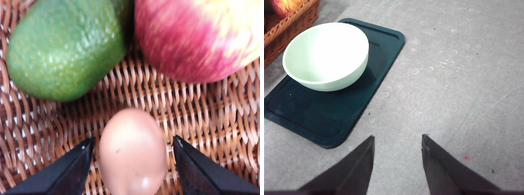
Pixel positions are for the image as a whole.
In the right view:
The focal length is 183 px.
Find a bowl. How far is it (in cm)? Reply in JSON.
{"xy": [325, 55], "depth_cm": 33.9}
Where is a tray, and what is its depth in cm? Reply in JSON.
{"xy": [325, 117], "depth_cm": 29.2}
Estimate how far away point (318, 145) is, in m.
0.268
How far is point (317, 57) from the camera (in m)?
0.334
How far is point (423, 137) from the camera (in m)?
0.122
